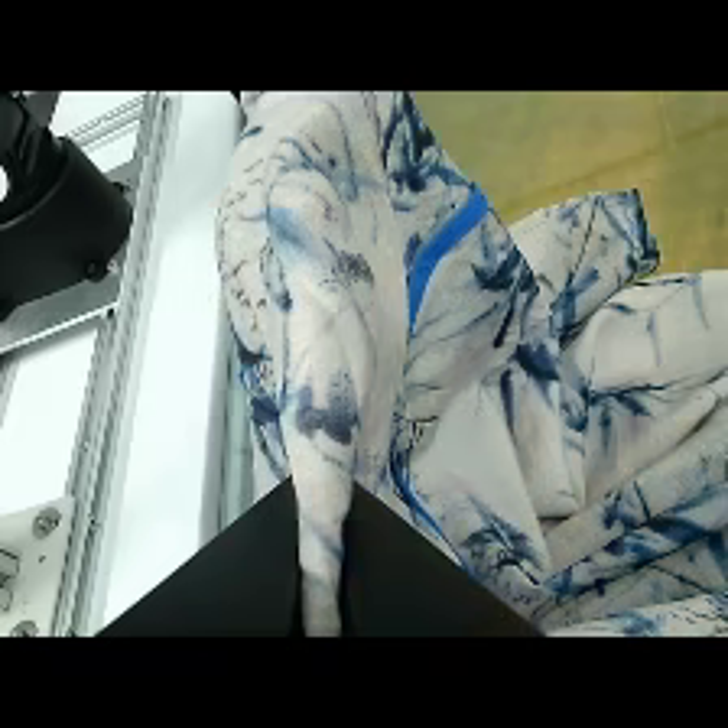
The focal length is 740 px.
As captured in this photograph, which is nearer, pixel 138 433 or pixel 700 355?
pixel 700 355

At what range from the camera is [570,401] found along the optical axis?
326mm

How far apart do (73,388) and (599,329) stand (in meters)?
0.38

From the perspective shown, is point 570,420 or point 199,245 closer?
point 570,420

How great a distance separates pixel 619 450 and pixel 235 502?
0.22 m

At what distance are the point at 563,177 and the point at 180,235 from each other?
31.2 cm

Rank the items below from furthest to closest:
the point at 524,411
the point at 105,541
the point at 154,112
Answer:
the point at 154,112, the point at 105,541, the point at 524,411

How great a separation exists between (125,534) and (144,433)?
0.07 m

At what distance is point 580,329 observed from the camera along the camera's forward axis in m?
0.35

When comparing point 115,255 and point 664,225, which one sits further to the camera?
point 115,255

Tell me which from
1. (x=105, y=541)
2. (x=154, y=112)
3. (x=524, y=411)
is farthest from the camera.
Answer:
(x=154, y=112)

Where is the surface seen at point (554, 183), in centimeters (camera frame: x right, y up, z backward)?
(14.0, 13.0, -43.9)

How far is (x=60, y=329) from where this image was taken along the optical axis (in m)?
0.58

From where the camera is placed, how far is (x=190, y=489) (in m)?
0.46

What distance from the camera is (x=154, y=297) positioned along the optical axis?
585 millimetres

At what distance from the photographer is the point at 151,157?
0.69m

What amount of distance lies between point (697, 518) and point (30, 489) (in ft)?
1.38

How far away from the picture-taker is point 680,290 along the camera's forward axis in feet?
1.13

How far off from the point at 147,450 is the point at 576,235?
0.962 feet

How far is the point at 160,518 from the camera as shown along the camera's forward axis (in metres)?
0.45

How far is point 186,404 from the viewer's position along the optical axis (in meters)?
0.50

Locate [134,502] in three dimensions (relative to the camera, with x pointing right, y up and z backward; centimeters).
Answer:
(-11.5, -6.2, -47.3)

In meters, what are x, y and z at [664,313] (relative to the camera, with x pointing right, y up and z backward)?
(0.158, 0.041, -0.338)
